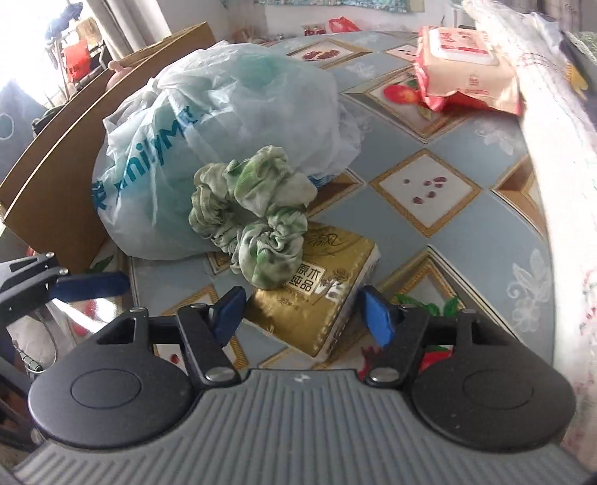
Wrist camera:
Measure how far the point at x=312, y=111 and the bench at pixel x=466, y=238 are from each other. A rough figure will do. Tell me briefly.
Somewhere around 5 inches.

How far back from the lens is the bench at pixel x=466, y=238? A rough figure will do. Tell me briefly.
Depth: 7 inches.

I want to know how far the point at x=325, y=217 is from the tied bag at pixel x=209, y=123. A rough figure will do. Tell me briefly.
Best guess: 4 inches.

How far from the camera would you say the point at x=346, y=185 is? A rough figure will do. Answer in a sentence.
It's 9 inches away.

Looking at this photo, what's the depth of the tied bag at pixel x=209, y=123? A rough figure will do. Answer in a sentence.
Its depth is about 7 inches.

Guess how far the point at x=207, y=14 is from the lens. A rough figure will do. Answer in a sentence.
It's roughly 53 inches from the lens.

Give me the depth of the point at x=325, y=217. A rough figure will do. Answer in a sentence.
I'd say 8 inches.

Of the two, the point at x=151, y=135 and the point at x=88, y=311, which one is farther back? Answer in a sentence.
It would be the point at x=88, y=311.

